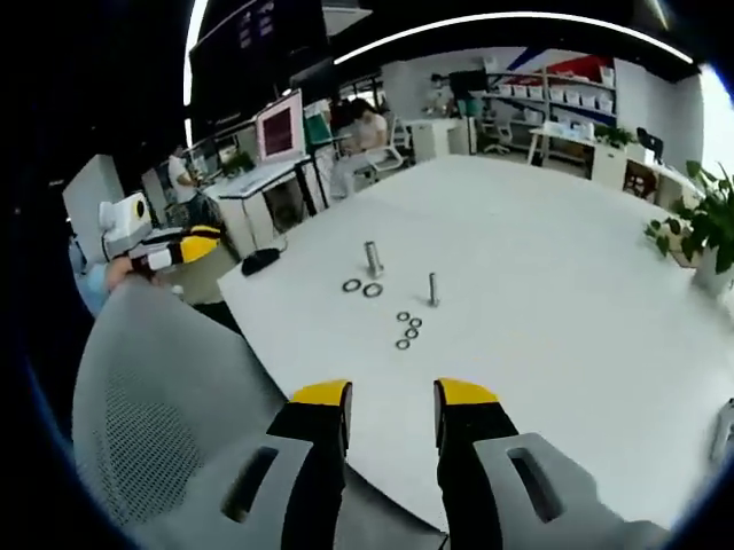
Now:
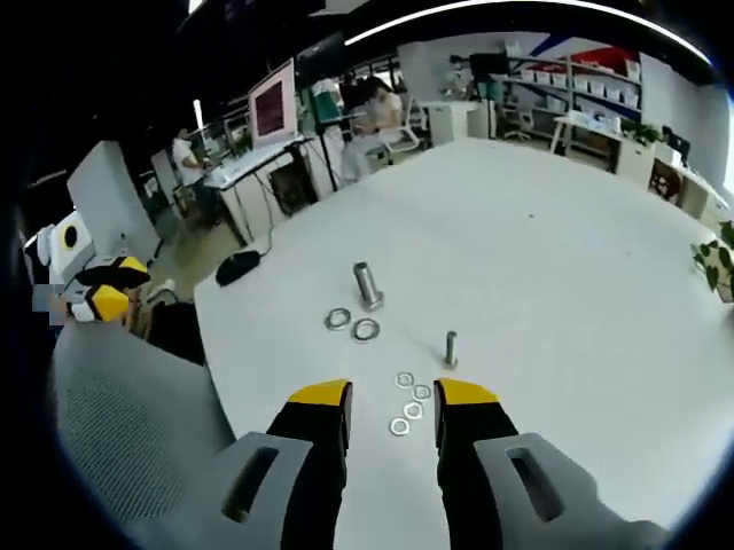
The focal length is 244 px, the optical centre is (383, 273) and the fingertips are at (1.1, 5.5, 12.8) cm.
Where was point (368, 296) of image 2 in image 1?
[374, 267]
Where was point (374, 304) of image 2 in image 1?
[378, 273]
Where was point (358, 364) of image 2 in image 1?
[366, 315]
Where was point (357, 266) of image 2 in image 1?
[366, 244]
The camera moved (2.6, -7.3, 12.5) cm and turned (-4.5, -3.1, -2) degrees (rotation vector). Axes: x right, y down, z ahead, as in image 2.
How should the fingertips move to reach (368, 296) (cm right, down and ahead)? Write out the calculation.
Match in image 1: (374, 267)
Lens distortion: small
Corrected for the turn = (374, 267) rotated by (4.5, 3.1, 2) degrees = (388, 248)
Parallax in y = 248 - 296 = -48 px
Pixels from centre = 248 - 273 = -25 px
Depth = (focal length * move down - pixels from centre * move ahead) / parallax = (244 * (-7.3) - (-25) * 12.5) / (-48) = (-1781.2 - (-312.5)) / (-48) = -1468.7 / (-48) = 30.6 cm
Right of the camera = (x - centre x) * depth / focal length = (368 - 383) * 30.6 / 244 = -1.9 cm
Down from the camera = (y - centre y) * depth / focal length = (296 - 273) * 30.6 / 244 = 2.9 cm
Offset = (right, down, depth) - fingertips = (-1.9, 2.9, 30.6) - (1.1, 5.5, 12.8) = (-3.0, -2.6, 17.8) cm
Between the fingers? no
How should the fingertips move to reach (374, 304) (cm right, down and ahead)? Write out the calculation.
Match in image 1: (378, 273)
Lens distortion: small
Corrected for the turn = (378, 273) rotated by (4.5, 3.1, 2) degrees = (392, 254)
Parallax in y = 254 - 304 = -50 px
Pixels from centre = 254 - 273 = -19 px
Depth = (focal length * move down - pixels from centre * move ahead) / parallax = (244 * (-7.3) - (-19) * 12.5) / (-50) = (-1781.2 - (-237.5)) / (-50) = -1543.7 / (-50) = 30.9 cm
Right of the camera = (x - centre x) * depth / focal length = (374 - 383) * 30.9 / 244 = -1.1 cm
Down from the camera = (y - centre y) * depth / focal length = (304 - 273) * 30.9 / 244 = 3.9 cm
Offset = (right, down, depth) - fingertips = (-1.1, 3.9, 30.9) - (1.1, 5.5, 12.8) = (-2.2, -1.6, 18.1) cm
Between the fingers? no
